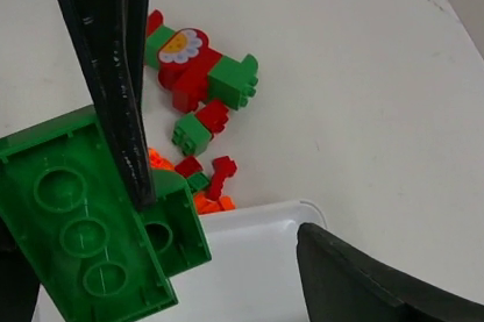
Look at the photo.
Is the claw hovering to the left of the green lego near (192, 138)? Answer yes or no. Answer: yes
Is the small green square brick near (232, 78) placed to the right of the hand? Answer yes or no. Answer: yes
in the photo, does the green lego near (192, 138) have to go down or up to get to the small green square brick near (232, 78)? Answer: up
